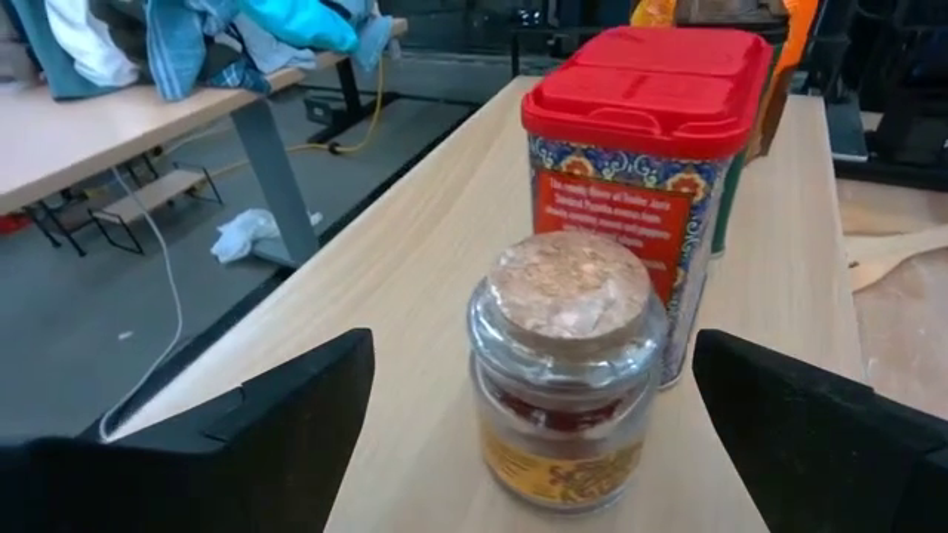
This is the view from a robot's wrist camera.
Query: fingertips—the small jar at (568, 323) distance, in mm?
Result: Around 25mm to the small jar at (568, 323).
